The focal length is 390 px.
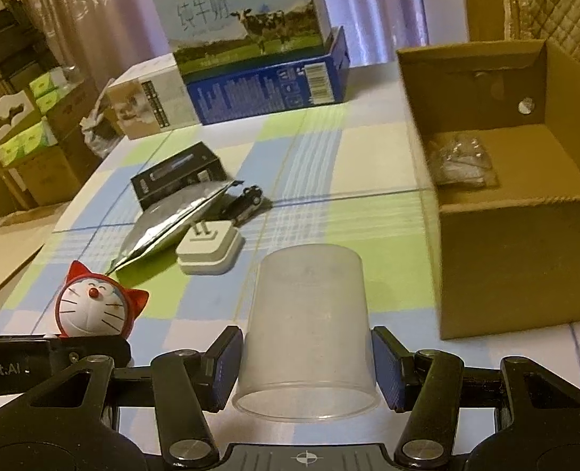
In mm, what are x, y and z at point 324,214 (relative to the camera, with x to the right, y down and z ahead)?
(39, -24, 459)

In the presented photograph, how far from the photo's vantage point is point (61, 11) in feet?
5.152

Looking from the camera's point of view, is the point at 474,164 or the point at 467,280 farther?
the point at 474,164

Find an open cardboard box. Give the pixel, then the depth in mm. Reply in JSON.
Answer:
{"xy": [562, 255], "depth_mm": 218}

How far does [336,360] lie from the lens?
0.119 metres

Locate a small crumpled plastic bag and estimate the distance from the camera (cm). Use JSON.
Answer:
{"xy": [461, 162], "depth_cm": 42.3}

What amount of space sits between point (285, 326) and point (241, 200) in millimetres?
380

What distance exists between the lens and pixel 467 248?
0.750 ft

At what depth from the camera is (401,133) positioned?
1.802ft

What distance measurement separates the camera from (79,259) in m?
0.532

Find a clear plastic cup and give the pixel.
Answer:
[307,329]

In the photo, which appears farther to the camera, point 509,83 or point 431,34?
point 431,34

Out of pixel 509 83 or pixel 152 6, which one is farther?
pixel 152 6

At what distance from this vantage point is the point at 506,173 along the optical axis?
42.3 cm

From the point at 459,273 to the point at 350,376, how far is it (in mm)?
158

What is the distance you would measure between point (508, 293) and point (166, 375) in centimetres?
24.4

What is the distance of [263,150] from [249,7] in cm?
24.8

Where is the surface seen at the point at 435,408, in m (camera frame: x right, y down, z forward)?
(0.028, 0.034, 0.069)

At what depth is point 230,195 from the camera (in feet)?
1.755

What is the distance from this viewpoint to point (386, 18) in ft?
4.588
